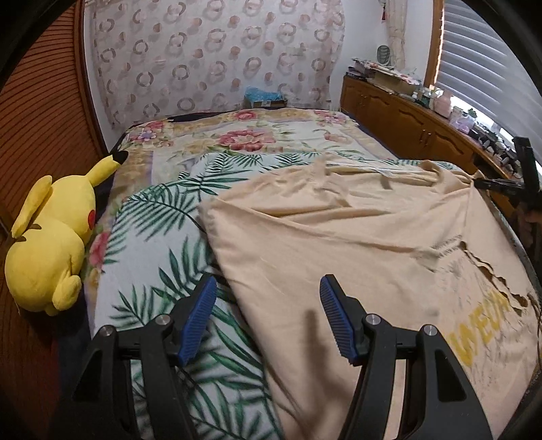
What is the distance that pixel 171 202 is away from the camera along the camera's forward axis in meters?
0.206

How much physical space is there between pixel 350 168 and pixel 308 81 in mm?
1885

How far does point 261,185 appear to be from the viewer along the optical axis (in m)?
0.214

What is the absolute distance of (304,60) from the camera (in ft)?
4.735

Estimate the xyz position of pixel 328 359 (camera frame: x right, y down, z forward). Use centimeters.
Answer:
(3.7, 8.5, 10.8)

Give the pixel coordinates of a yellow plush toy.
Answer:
(50, 237)

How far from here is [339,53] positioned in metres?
1.424

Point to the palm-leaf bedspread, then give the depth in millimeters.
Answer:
(152,244), 169 millimeters

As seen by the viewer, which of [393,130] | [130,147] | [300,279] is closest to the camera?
[300,279]

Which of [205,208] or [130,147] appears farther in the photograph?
[130,147]

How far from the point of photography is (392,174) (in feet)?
0.827

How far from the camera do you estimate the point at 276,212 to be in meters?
0.187

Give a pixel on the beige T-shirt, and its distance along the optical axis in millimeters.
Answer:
(338, 237), 177 millimeters

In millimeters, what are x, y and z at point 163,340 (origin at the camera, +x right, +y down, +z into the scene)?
(-39, 43, 61)

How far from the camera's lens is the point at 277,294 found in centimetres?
14.1

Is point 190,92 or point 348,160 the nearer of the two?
point 348,160

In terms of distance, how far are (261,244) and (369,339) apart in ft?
0.372

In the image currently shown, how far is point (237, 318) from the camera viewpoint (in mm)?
131

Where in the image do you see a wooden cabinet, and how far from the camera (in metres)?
(406, 122), 1.176 metres

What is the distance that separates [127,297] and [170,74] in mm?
1860

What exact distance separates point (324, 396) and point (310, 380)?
15 mm
